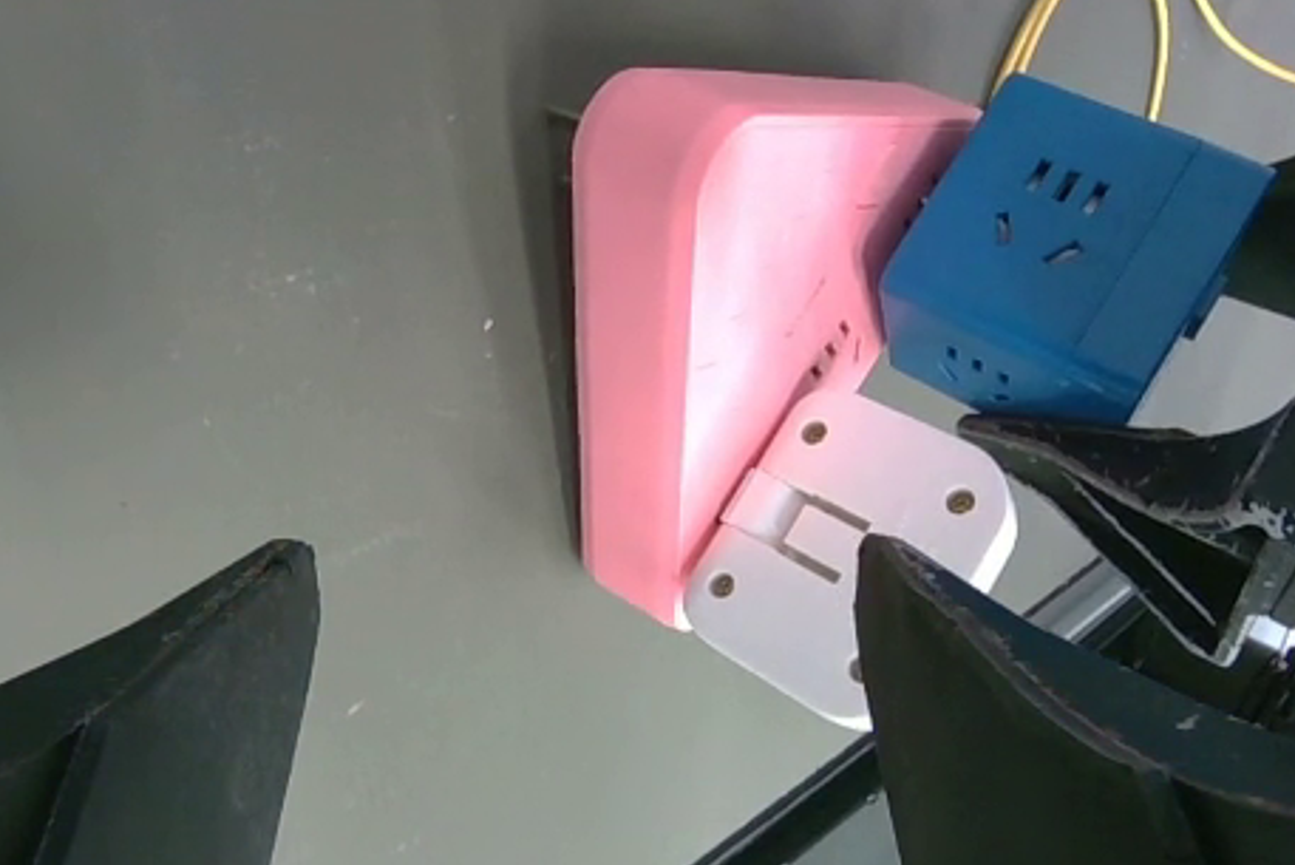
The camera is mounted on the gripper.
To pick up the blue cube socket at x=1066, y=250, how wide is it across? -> My estimate is 6.1 cm.
